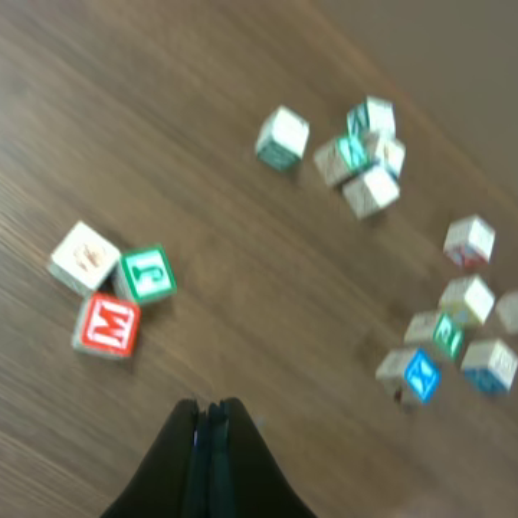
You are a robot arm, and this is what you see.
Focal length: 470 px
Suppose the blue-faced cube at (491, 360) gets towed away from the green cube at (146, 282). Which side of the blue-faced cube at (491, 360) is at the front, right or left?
right
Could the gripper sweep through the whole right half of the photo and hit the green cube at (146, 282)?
no
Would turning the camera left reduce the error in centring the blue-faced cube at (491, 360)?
no
